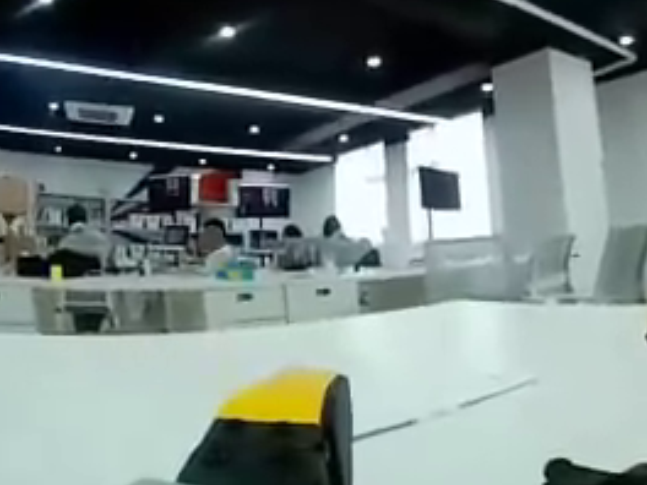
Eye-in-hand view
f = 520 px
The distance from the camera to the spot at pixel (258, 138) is 21 feet.
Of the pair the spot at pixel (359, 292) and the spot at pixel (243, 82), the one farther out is the spot at pixel (243, 82).
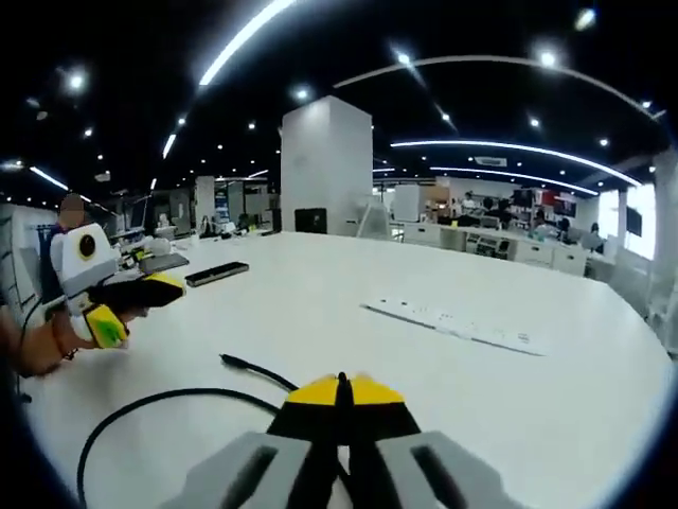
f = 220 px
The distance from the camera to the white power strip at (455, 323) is 1 foot.
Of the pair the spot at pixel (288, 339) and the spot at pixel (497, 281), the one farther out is the spot at pixel (497, 281).
